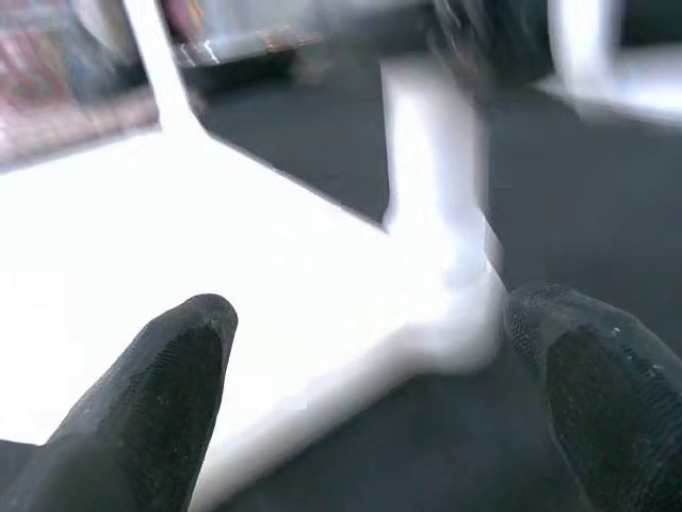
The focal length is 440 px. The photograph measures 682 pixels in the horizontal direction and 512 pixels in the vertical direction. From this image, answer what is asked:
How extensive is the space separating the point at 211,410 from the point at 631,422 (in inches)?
2.81

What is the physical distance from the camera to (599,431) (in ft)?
0.231

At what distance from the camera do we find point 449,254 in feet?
0.528

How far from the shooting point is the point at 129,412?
0.061 m

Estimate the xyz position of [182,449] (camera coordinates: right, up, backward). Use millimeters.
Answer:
(-26, -31, -70)

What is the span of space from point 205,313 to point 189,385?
1.7 cm

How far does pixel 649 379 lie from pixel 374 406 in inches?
4.67

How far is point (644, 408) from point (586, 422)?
12 millimetres

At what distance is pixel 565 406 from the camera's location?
7.8cm

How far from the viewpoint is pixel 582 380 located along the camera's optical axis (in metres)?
0.074

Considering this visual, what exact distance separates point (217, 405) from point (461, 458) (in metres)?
0.099

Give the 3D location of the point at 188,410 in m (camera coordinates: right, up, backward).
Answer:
(-0.026, -0.026, -0.073)

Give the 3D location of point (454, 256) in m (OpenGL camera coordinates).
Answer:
(0.042, 0.000, -0.161)

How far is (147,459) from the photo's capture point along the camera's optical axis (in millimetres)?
61

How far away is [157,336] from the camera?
0.074 meters

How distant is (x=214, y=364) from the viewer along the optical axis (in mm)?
84

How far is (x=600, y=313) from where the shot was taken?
0.258ft

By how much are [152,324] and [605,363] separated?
79 mm
